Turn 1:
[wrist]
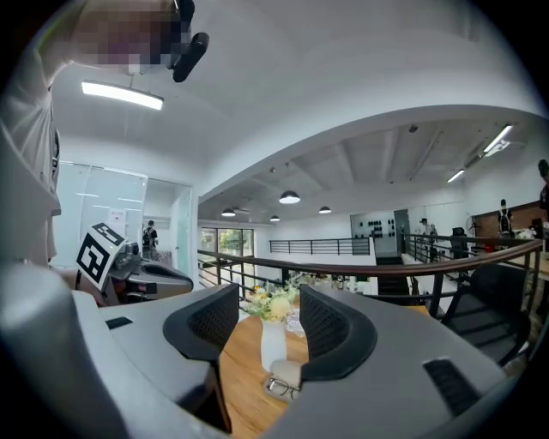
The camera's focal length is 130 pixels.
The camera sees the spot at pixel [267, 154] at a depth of one hundred fifty-two centimetres.
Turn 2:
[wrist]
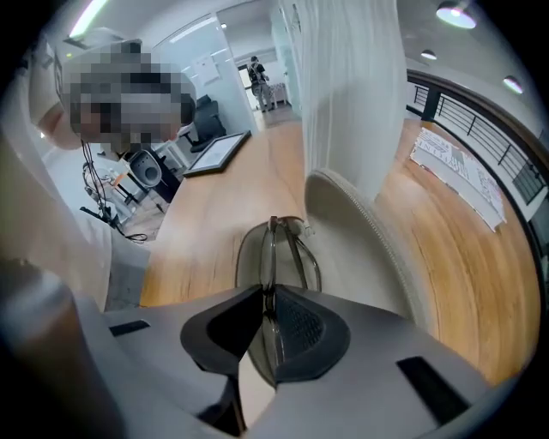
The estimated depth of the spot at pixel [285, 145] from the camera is thirty-five centimetres.
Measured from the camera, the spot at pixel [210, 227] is twenty-five centimetres away.
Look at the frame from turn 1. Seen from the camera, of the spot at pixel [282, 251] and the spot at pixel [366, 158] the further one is the spot at pixel [282, 251].
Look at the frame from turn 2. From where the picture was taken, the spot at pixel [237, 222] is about twenty-four centimetres away.
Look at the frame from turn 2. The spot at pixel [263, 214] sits twenty-three centimetres from the camera.
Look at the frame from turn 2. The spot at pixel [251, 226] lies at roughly twenty-three centimetres from the camera.
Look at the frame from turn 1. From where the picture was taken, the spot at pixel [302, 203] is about seven hundred forty-five centimetres away.
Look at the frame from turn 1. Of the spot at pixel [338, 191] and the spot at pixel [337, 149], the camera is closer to the spot at pixel [337, 149].
